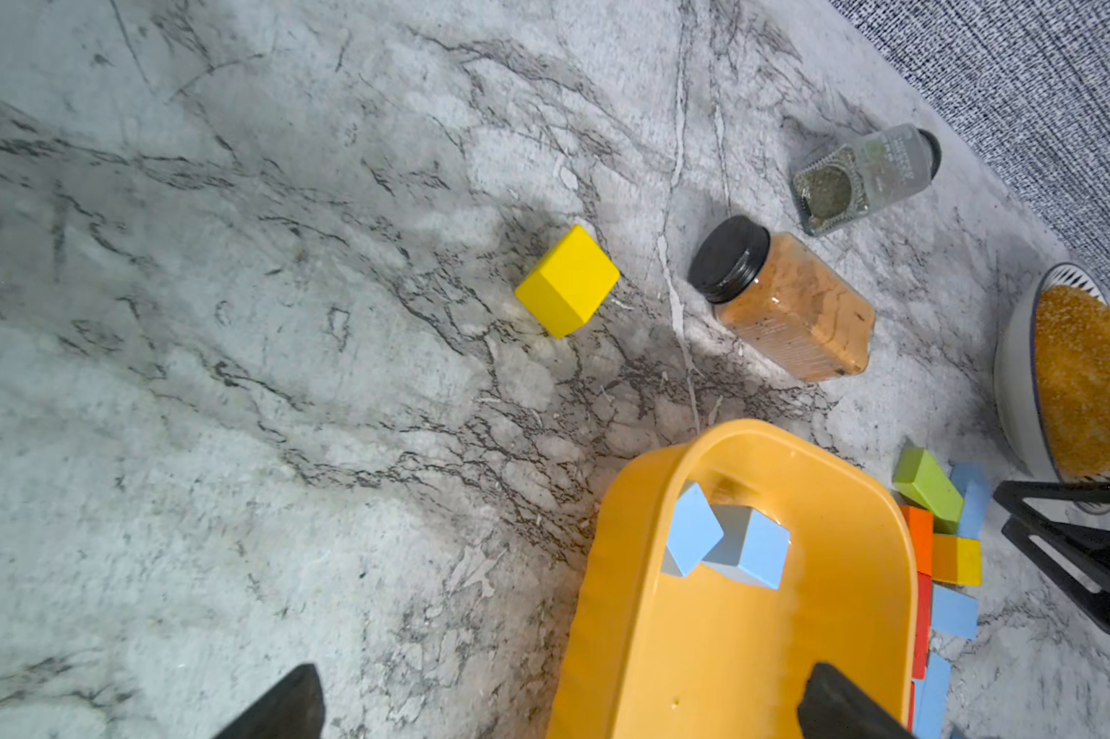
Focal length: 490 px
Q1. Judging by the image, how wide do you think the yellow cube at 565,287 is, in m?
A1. 0.039 meters

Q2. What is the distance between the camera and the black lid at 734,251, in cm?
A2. 24.0 centimeters

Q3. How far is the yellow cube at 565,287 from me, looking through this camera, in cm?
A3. 20.1 centimeters

